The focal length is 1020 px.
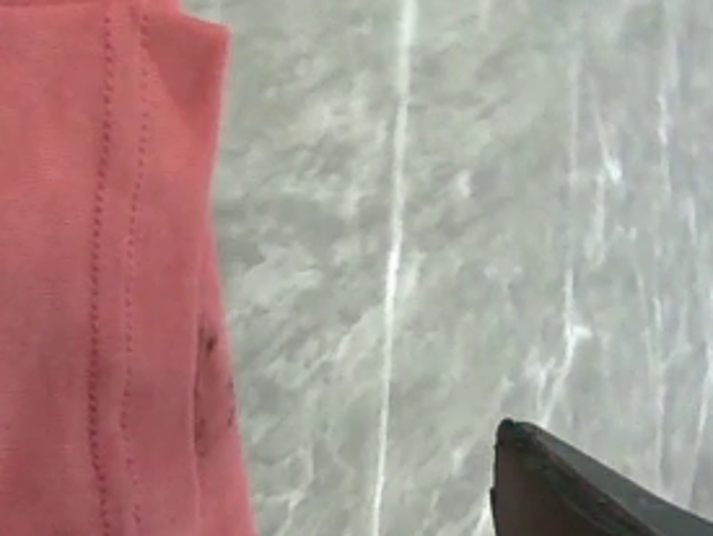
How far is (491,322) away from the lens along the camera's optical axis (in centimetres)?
31.4

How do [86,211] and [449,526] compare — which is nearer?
[86,211]

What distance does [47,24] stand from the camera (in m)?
0.158

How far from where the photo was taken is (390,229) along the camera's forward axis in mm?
264

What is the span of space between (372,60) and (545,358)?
13.6 centimetres

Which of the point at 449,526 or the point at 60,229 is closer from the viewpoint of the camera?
the point at 60,229

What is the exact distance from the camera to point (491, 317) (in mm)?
314

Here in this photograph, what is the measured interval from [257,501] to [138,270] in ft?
0.233

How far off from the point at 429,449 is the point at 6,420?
0.500 ft

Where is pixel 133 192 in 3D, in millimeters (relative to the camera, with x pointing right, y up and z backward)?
(-38, 13, -173)

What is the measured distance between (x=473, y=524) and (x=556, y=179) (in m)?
0.120

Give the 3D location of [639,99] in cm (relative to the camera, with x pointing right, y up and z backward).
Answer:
(11.0, 6.6, -41.7)

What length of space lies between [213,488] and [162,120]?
0.234ft

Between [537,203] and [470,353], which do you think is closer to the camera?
[470,353]

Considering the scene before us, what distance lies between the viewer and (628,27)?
404 millimetres

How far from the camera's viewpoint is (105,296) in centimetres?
16.9

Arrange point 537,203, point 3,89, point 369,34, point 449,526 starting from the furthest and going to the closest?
point 537,203, point 449,526, point 369,34, point 3,89

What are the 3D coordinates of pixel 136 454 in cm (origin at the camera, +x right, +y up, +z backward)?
(-3.9, -3.3, -17.4)

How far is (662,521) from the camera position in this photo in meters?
0.105

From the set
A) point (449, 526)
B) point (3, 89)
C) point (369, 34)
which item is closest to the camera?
point (3, 89)

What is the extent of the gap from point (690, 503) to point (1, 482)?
1.336 feet

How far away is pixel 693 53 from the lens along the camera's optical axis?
1.551 ft

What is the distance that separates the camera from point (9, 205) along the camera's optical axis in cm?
15.4
